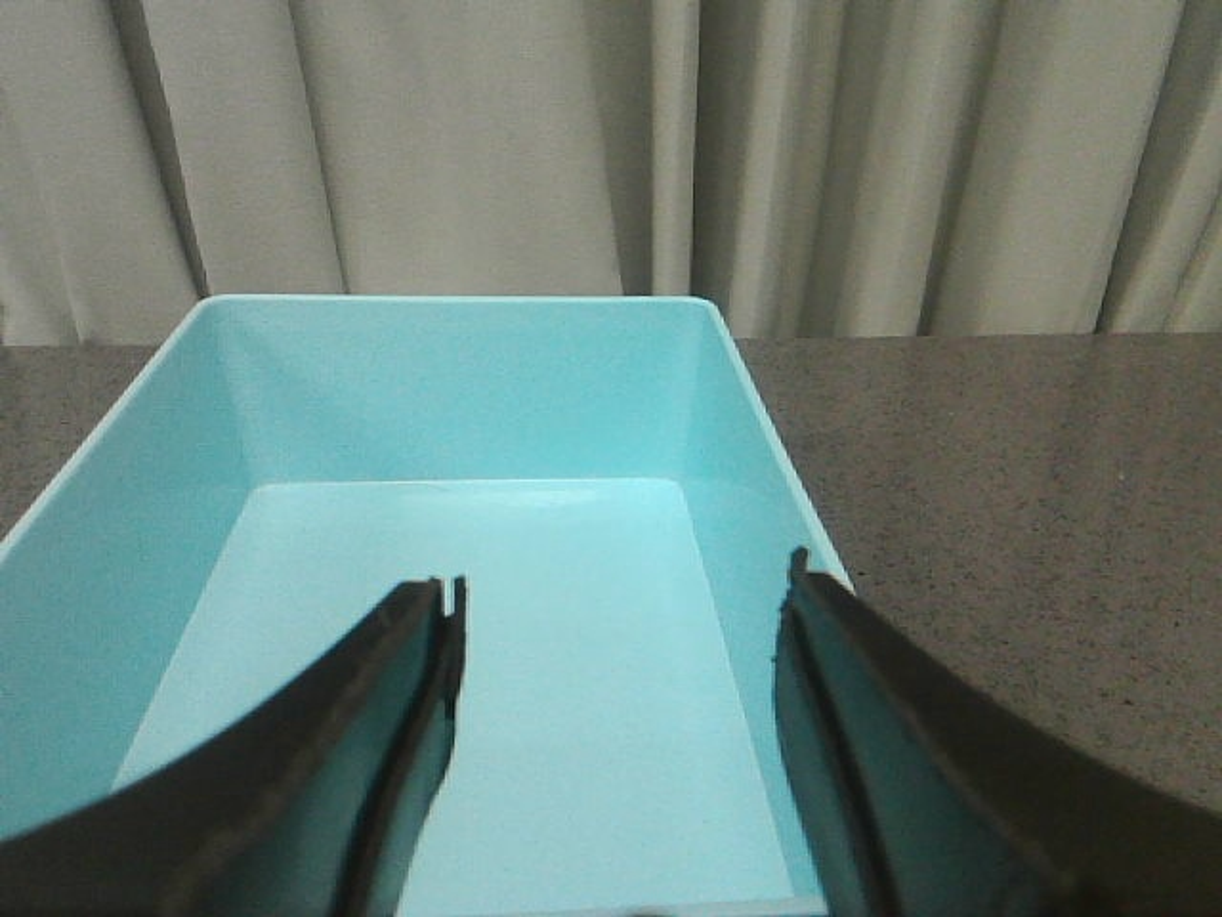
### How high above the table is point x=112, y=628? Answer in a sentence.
Point x=112, y=628 is 45 millimetres above the table.

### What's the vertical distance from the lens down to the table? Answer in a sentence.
The lens's height over the table is 268 millimetres.

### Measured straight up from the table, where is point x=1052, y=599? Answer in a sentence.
Measured up from the table, point x=1052, y=599 is at 0 millimetres.

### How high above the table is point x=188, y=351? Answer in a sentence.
Measured up from the table, point x=188, y=351 is at 94 millimetres.

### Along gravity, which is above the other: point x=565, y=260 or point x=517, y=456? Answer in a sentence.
Of point x=565, y=260 and point x=517, y=456, point x=565, y=260 is higher.

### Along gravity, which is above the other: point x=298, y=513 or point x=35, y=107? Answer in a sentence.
Of point x=298, y=513 and point x=35, y=107, point x=35, y=107 is higher.

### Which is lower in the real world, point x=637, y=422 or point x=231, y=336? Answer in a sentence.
Of point x=637, y=422 and point x=231, y=336, point x=637, y=422 is lower.

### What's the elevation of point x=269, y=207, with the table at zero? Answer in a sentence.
Relative to the table, the height of point x=269, y=207 is 97 millimetres.

